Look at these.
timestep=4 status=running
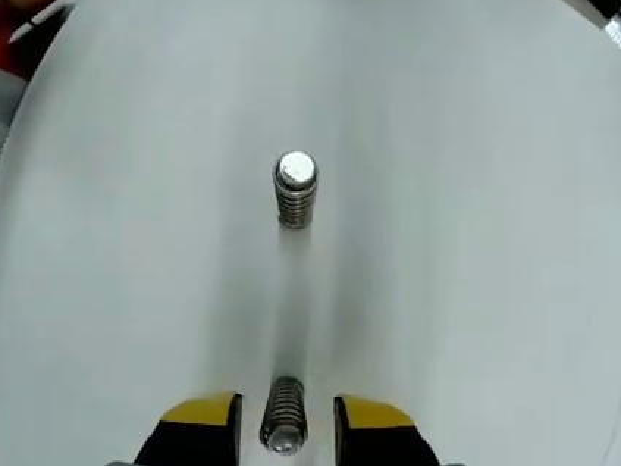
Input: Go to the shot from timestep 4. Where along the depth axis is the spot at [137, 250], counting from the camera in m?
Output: 0.146 m.
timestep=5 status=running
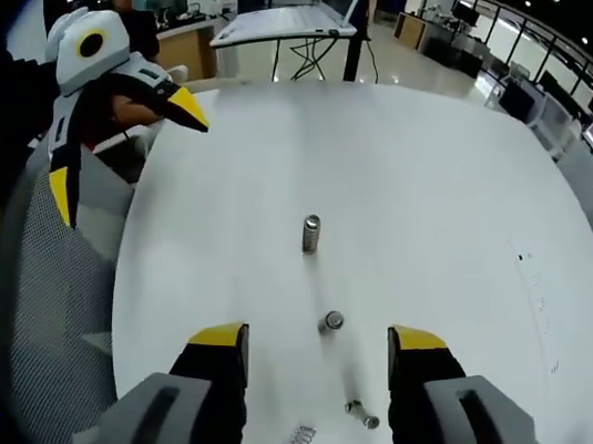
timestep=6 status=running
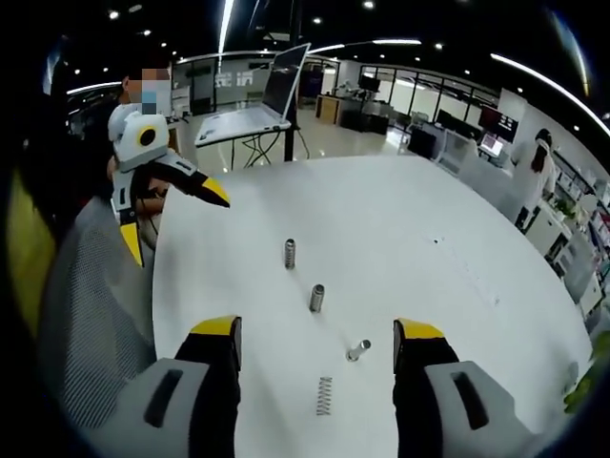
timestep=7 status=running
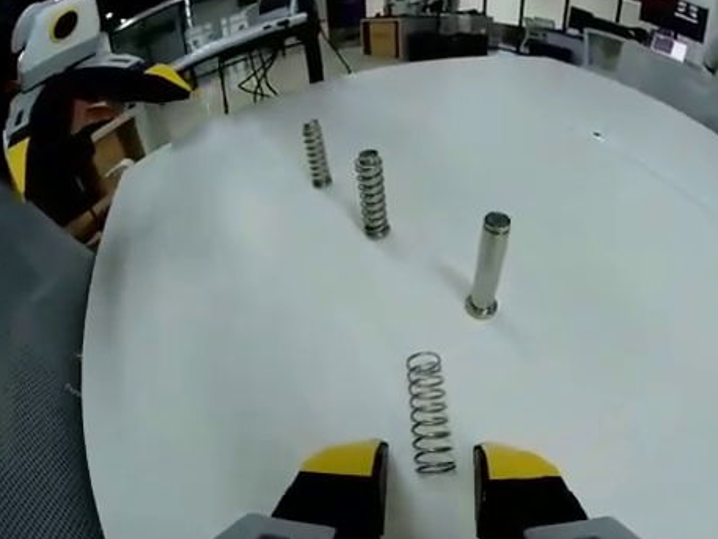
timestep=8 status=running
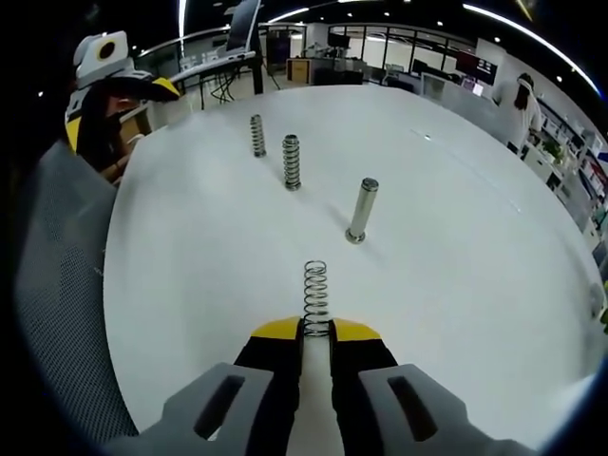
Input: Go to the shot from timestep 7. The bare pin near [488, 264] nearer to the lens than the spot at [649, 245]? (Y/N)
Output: Y.
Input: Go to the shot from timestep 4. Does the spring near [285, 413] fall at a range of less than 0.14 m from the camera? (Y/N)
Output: Y.
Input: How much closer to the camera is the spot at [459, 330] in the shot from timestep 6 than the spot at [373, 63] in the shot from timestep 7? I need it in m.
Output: 3.893 m.
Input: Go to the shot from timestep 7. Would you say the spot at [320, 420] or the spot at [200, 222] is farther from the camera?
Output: The spot at [200, 222].
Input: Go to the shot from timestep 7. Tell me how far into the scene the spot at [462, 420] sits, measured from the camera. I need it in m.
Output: 0.126 m.
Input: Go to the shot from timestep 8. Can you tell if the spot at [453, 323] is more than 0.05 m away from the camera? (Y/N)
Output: Y.
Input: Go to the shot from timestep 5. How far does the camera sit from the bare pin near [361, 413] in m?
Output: 0.160 m.
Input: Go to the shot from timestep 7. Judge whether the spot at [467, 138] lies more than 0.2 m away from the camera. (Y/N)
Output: Y.
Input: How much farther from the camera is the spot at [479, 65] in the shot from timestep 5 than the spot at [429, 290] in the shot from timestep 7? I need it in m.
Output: 2.574 m.
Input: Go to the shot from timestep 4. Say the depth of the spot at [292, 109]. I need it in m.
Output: 0.169 m.
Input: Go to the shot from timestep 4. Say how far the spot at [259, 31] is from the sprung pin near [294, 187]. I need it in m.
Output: 0.152 m.
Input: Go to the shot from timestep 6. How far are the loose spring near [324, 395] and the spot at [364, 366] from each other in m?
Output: 0.065 m.
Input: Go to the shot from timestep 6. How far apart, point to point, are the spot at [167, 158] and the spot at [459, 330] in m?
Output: 0.528 m.
